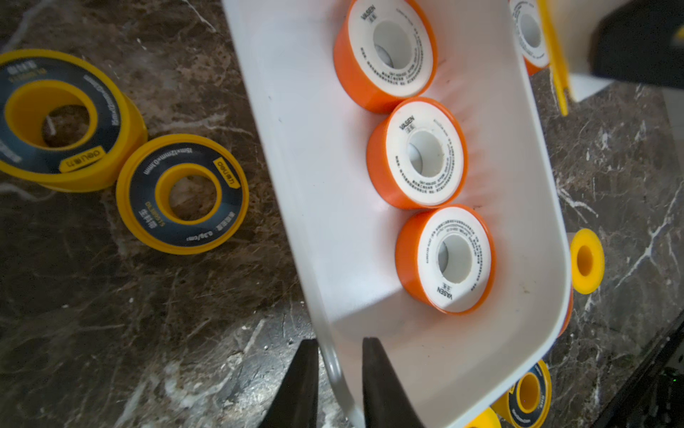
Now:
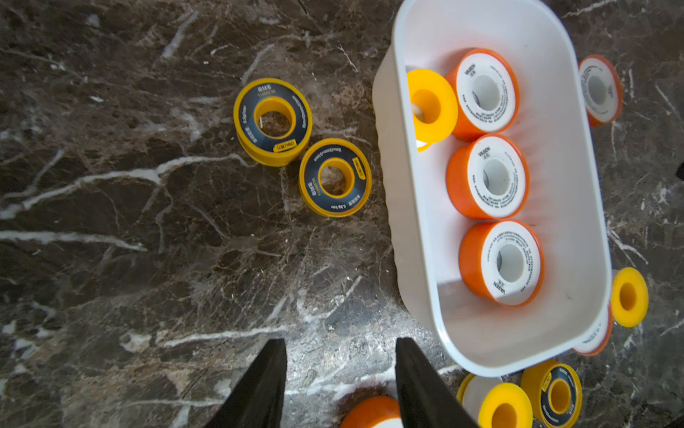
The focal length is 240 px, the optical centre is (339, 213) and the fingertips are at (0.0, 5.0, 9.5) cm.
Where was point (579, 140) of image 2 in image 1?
[519, 93]
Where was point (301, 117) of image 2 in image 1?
[108, 109]
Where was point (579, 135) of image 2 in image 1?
[517, 87]
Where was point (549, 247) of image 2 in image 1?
[498, 231]
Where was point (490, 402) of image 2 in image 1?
out of view
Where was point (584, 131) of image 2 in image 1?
[523, 82]
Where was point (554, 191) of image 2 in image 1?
[497, 161]
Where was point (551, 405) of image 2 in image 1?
[521, 406]
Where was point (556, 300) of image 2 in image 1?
[512, 296]
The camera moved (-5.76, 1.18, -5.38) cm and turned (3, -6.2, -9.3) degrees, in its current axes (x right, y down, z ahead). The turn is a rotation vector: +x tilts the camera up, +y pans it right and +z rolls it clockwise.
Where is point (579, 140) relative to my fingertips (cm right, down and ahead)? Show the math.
Same point in image 1: (519, 93)
Lens distortion: small, but non-square pixels can throw off triangulation
Depth ≈ 19.1 cm
Right of the camera ≈ 19.2 cm
Down from the camera ≈ -5.4 cm
Offset = (right, down, depth) - fingertips = (19.2, -5.4, 19.1) - (0.0, 5.0, 9.5) = (19.2, -10.4, 9.6) cm
Would closing now pinch that exact spot? no
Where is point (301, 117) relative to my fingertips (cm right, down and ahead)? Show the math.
Same point in image 1: (108, 109)
Lens distortion: small
Corrected for the turn = (108, 109) rotated by (-3, 6.2, 9.3) degrees = (174, 102)
Disparity in x = 174 - 301 = -127 px
Pixels from centre = 174 - 339 = -165 px
Depth = (focal length * move right - pixels from centre * move ahead) / disparity = (240 * (-5.76) - (-165) * (-5.38)) / (-127) = (-1382.4 - 887.7) / (-127) = -2270.1 / (-127) = 17.9 cm
Right of the camera ≈ -2.8 cm
Down from the camera ≈ -6.7 cm
Offset = (right, down, depth) - fingertips = (-2.8, -6.7, 17.9) - (0.0, 5.0, 9.5) = (-2.8, -11.7, 8.4) cm
Would closing now pinch that exact spot? no
